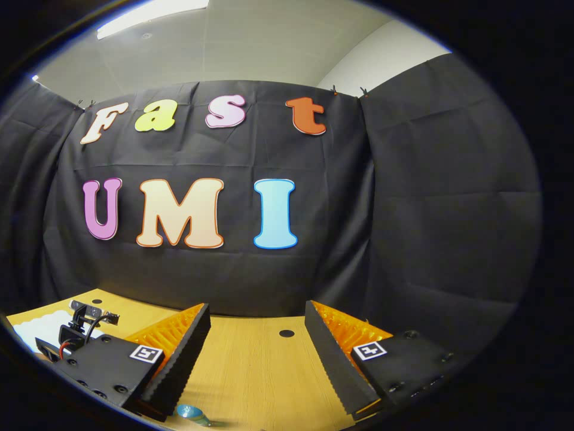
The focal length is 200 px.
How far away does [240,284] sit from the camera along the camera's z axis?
0.70m

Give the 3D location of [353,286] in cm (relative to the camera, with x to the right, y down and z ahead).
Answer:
(32.7, 37.2, 81.5)

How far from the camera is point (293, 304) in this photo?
29.68 inches

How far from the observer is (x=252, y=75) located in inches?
70.06

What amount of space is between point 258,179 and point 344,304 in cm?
76.5

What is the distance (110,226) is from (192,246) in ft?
1.32

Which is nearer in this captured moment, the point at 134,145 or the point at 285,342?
the point at 285,342

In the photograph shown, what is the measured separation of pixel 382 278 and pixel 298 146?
2.487 ft

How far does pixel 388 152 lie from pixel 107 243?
1.35 meters

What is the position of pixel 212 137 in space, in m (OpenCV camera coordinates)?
(-0.319, -0.398, 0.745)

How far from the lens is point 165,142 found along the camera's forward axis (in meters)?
0.68

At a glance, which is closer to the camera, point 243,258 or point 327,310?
point 327,310

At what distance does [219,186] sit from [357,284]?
0.80m

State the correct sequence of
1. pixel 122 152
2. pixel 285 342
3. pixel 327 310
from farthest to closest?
pixel 122 152 → pixel 285 342 → pixel 327 310

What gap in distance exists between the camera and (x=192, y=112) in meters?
0.73

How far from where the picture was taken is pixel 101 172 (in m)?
0.56

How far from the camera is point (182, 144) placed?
70.5 cm

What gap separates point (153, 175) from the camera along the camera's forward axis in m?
0.65

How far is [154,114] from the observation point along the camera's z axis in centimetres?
67.5

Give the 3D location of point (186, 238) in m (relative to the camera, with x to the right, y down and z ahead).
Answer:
(-0.391, 0.102, 0.668)

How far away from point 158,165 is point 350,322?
0.87 meters

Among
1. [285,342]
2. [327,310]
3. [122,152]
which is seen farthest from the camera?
[122,152]
